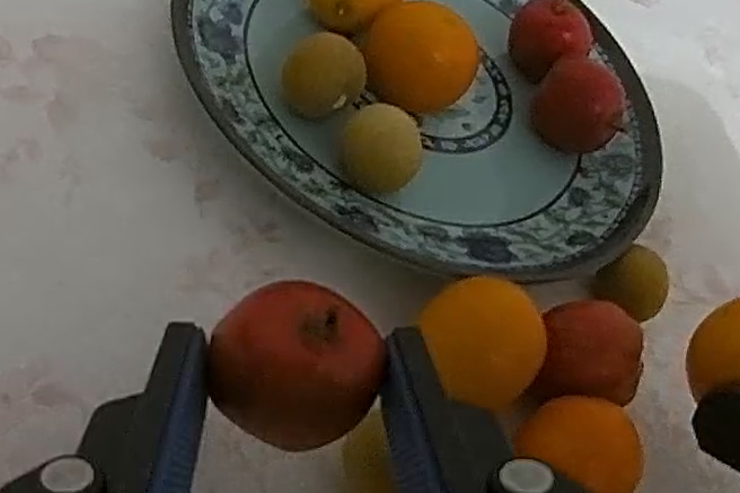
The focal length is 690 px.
<question>Using depth, how far is the red apple located at (293, 355) from the orange located at (419, 51)? No need to be exact. Use a full sentence.</question>
<answer>In the real scene, the red apple located at (293, 355) and the orange located at (419, 51) are separated by 12 centimeters, point to point.</answer>
<question>Measure the width of the red apple located at (293, 355) from the image. No need to be exact. Use a full sentence.</question>
<answer>The red apple located at (293, 355) measures 3 centimeters across.</answer>
<question>Which lies at a shorter distance from the camera: the orange located at (419, 51) or the red apple located at (293, 355)? Use a full sentence.</question>
<answer>Comparing the orange located at (419, 51) and the red apple located at (293, 355), the smaller distance from the camera belongs to the red apple.</answer>
<question>What is the depth value of the patterned plate located at (500, 203)? No need to be exact. Use a full sentence.</question>
<answer>The z-distance from the camera to the patterned plate located at (500, 203) is 20 centimeters.</answer>
